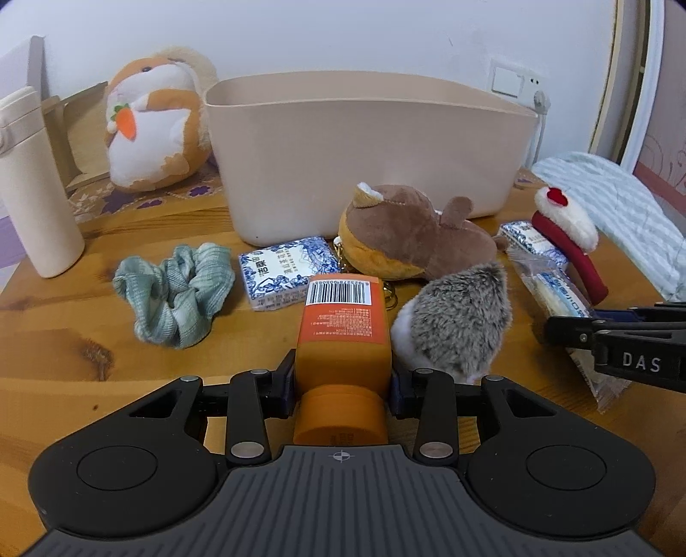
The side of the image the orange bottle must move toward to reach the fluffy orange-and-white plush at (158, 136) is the left.
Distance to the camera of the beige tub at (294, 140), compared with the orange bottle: farther.
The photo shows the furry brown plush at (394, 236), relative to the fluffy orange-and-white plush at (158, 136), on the right.
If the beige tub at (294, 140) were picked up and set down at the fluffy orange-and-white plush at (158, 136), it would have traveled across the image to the left.
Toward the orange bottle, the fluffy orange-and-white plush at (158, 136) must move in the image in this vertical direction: down.
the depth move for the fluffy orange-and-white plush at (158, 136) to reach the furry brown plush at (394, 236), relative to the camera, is closer
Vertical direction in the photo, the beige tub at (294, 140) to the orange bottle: down.
